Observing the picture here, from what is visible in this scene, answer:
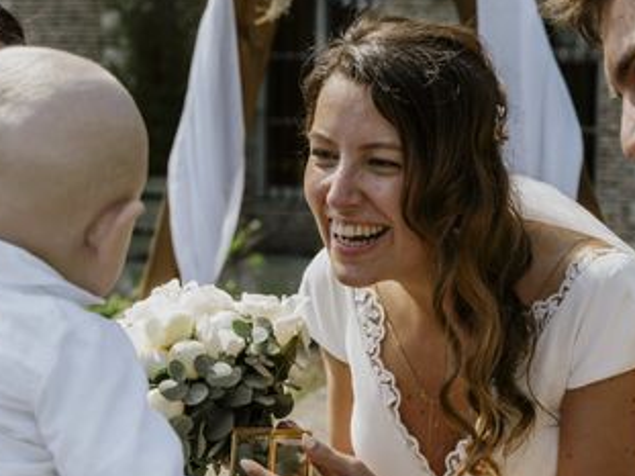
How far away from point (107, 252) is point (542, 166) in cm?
341

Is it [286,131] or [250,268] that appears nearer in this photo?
[250,268]

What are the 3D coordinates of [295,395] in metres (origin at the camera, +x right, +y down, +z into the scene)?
(-0.05, 0.32, 2.34)

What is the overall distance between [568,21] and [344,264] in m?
0.70

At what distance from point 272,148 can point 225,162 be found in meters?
10.7

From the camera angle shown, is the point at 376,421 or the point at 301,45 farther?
the point at 301,45

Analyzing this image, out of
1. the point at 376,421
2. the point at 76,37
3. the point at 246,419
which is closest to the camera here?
the point at 246,419

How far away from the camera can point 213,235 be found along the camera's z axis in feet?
19.9

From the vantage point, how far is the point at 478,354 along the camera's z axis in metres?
2.32

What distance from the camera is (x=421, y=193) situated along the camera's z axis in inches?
91.7

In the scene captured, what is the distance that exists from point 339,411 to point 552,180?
7.36ft

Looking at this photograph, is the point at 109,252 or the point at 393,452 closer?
the point at 109,252

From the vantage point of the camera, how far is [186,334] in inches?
86.7

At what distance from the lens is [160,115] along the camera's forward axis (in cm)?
1517

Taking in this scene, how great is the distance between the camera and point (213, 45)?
603cm

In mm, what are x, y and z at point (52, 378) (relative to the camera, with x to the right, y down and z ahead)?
(-335, 180, 1499)

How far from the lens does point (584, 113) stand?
15704 mm

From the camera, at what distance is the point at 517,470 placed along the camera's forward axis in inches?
93.0

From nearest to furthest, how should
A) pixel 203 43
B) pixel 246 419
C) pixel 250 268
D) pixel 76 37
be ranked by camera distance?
1. pixel 246 419
2. pixel 203 43
3. pixel 250 268
4. pixel 76 37

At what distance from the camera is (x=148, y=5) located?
1567 centimetres

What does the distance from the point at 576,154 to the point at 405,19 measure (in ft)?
8.01

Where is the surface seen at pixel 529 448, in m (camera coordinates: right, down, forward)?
(0.44, 0.43, 2.34)

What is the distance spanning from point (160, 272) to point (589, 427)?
13.3ft
